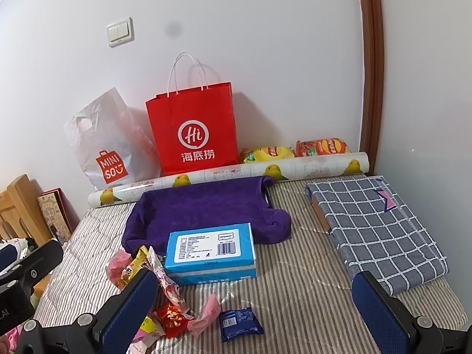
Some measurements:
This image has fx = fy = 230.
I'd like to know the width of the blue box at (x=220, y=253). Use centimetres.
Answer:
Side to side, the width of the blue box at (x=220, y=253) is about 10.0 cm.
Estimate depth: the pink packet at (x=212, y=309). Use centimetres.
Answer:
Along the camera's viewing axis, the pink packet at (x=212, y=309) is 30.5 cm out.
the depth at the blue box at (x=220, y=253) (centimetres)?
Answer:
In camera coordinates, the blue box at (x=220, y=253) has a depth of 37.2 cm.
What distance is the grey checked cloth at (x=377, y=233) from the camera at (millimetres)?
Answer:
From the viewpoint of this photo, the grey checked cloth at (x=377, y=233) is 427 mm away.
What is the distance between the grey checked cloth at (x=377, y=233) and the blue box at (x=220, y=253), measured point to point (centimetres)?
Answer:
distance from the grey checked cloth at (x=377, y=233) to the blue box at (x=220, y=253) is roughly 31.6 cm
